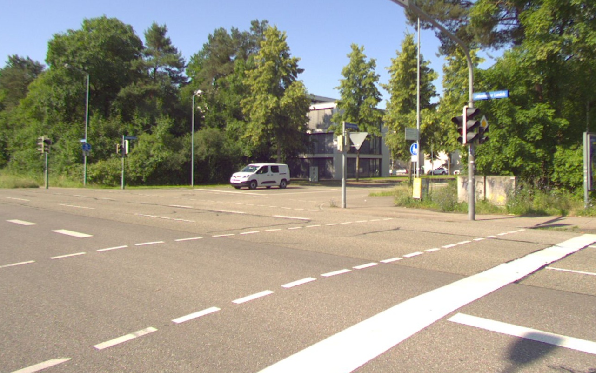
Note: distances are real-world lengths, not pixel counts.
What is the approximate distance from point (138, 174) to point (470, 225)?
29.8 metres

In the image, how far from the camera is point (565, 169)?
1775cm

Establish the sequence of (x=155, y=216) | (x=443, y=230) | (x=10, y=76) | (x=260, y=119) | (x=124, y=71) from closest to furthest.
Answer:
(x=443, y=230) < (x=155, y=216) < (x=260, y=119) < (x=124, y=71) < (x=10, y=76)

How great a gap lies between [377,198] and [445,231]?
16.0 metres

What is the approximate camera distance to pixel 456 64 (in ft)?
130

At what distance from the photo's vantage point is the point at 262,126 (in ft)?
121

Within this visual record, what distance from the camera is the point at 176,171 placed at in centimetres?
3815

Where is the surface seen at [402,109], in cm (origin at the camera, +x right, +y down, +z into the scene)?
(716, -516, 3127)

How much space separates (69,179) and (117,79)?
33.1ft

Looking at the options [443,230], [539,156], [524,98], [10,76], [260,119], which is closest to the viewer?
[443,230]

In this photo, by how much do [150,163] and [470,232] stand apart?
101 feet

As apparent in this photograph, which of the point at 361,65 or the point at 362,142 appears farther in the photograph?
the point at 361,65

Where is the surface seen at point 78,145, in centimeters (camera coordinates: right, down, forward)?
(-1792, -327, 3875)

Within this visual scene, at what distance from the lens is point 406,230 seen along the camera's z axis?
11275 millimetres

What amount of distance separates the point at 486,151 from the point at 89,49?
36897mm

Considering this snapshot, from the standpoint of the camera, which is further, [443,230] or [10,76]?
[10,76]

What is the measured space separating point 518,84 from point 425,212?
26.8ft

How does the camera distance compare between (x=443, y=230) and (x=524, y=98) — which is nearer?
(x=443, y=230)

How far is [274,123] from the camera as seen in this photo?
3670 cm

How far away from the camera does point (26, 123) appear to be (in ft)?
171

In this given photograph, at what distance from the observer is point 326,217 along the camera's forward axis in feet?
48.5

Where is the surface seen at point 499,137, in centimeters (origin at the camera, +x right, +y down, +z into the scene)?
(828, -195, 1863)

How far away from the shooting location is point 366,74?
1819 inches
